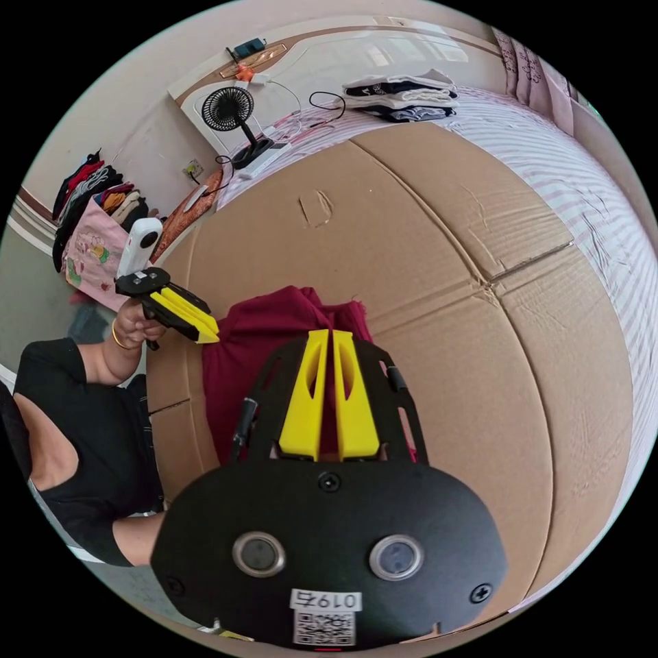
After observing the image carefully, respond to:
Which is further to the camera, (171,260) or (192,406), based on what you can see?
(171,260)

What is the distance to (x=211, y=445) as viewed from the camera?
10.56 inches

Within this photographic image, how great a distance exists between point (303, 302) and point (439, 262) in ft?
0.587

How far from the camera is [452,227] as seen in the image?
0.220 metres

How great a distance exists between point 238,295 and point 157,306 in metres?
0.142

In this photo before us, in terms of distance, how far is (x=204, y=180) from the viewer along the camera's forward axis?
823 millimetres

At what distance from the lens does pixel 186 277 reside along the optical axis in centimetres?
41.7

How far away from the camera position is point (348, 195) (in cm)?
29.9

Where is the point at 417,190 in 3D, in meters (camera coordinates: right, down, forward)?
(0.149, -0.244, 0.255)

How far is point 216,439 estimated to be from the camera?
0.238m

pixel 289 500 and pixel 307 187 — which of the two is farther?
pixel 307 187

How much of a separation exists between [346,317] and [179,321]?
225 millimetres

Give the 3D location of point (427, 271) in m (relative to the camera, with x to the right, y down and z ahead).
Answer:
(0.122, -0.079, 0.218)

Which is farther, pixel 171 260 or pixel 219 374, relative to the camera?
pixel 171 260

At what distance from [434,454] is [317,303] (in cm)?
22.3

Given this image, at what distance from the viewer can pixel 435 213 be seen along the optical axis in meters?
0.234

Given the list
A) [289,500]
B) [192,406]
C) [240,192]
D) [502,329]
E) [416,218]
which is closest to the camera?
[289,500]

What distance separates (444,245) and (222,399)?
1.228 feet

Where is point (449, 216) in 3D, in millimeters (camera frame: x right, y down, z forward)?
(179, -176, 225)

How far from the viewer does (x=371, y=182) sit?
29.2cm

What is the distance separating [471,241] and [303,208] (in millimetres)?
295

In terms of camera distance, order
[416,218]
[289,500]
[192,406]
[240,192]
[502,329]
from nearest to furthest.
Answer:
[289,500]
[502,329]
[416,218]
[192,406]
[240,192]

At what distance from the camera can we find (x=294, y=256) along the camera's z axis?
0.967 ft
